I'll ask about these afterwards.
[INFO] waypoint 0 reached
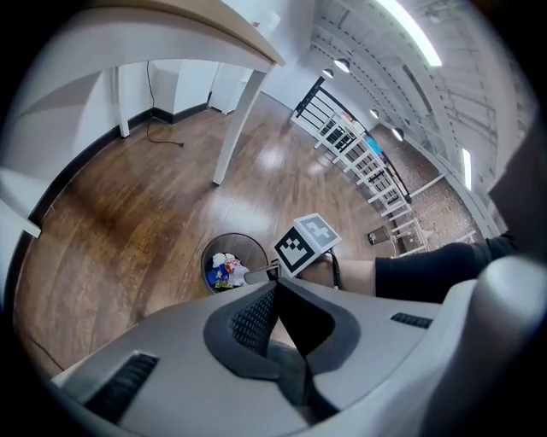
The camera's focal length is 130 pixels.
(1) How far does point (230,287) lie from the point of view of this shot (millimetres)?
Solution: In this image, the depth of point (230,287) is roughly 555 mm.
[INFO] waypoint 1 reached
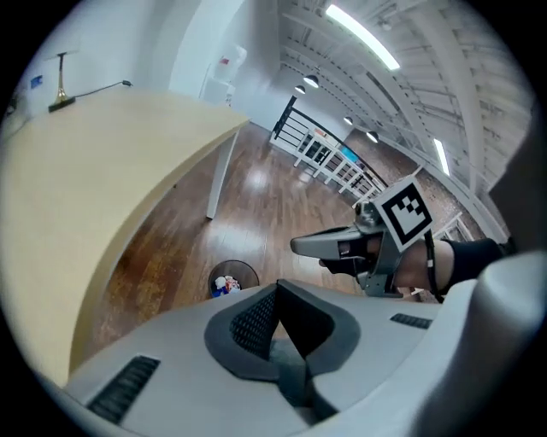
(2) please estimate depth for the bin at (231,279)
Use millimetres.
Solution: Along the camera's viewing axis, the bin at (231,279) is 732 mm out.
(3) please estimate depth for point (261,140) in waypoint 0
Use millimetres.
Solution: The distance from the camera to point (261,140) in waypoint 0 is 1365 mm.
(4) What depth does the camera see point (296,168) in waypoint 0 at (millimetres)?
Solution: The scene depth at point (296,168) in waypoint 0 is 1449 mm.
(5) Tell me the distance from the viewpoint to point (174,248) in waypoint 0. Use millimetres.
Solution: The picture puts point (174,248) in waypoint 0 at a depth of 525 mm.
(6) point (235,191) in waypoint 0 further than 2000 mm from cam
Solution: No
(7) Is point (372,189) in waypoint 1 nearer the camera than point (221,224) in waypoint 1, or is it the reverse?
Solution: The nearer to the camera, of point (372,189) in waypoint 1 and point (221,224) in waypoint 1, is point (221,224) in waypoint 1.
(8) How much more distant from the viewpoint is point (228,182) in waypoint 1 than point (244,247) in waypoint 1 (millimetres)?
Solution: With point (244,247) in waypoint 1 set to zero depth, point (228,182) in waypoint 1 sits at 354 mm.
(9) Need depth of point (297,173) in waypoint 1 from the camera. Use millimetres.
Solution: The camera sees point (297,173) in waypoint 1 at a depth of 2373 mm.
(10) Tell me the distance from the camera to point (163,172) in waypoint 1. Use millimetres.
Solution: The scene depth at point (163,172) in waypoint 1 is 132 mm.
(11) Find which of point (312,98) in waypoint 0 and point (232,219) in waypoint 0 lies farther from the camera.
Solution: Between point (312,98) in waypoint 0 and point (232,219) in waypoint 0, the object deeper in the scene is point (312,98) in waypoint 0.
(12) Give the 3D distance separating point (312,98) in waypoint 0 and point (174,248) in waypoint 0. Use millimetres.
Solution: The distance of point (312,98) in waypoint 0 from point (174,248) in waypoint 0 is about 3307 mm.
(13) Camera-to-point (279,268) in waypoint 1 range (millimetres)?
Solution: Relative to the camera, point (279,268) in waypoint 1 sits at a depth of 984 mm.
